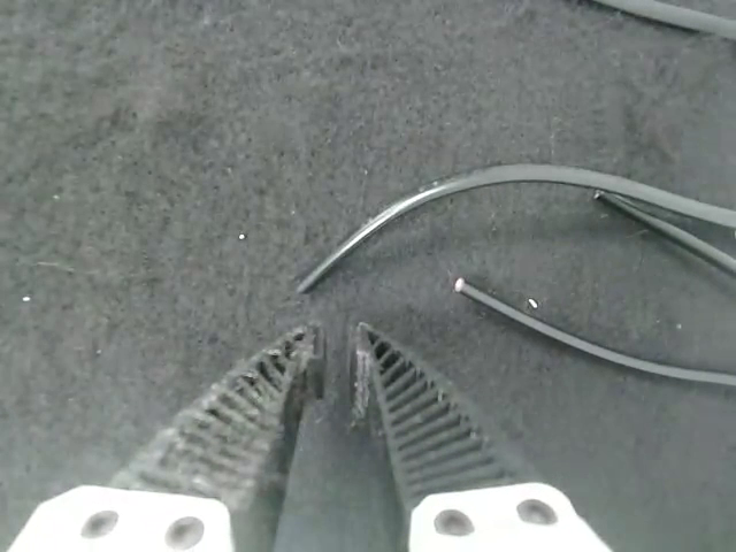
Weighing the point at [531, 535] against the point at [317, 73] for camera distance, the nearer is the point at [531, 535].
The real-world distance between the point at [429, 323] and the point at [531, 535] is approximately 7.7 centimeters.
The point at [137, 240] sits 14.0 centimeters from the camera.
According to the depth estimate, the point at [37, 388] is 13.6 centimeters from the camera.
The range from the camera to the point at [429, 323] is 14.5 centimeters.
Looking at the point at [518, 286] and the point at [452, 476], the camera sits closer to the point at [452, 476].
